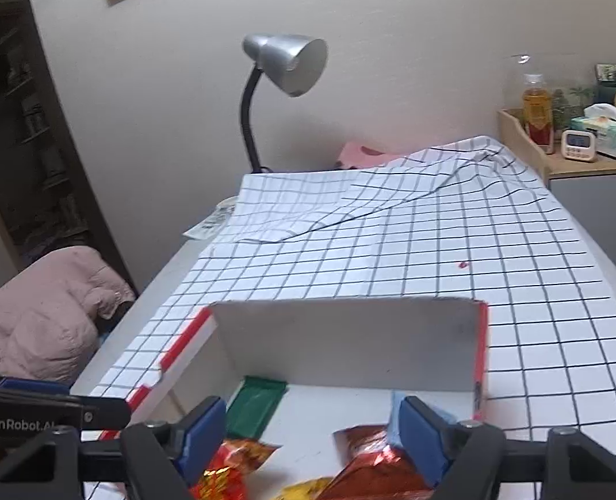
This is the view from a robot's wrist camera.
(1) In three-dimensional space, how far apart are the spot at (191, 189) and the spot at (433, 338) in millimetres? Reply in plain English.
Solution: The spot at (433, 338) lies at a distance from the spot at (191, 189) of about 1062 mm.
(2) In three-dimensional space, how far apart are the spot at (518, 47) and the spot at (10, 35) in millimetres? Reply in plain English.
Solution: The spot at (10, 35) lies at a distance from the spot at (518, 47) of about 3238 mm.
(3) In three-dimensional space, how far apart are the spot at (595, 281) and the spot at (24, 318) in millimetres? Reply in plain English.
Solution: The spot at (24, 318) lies at a distance from the spot at (595, 281) of about 1278 mm.
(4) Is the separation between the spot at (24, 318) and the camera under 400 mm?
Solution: Nope.
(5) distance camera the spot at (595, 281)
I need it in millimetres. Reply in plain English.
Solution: The spot at (595, 281) is at a depth of 474 mm.
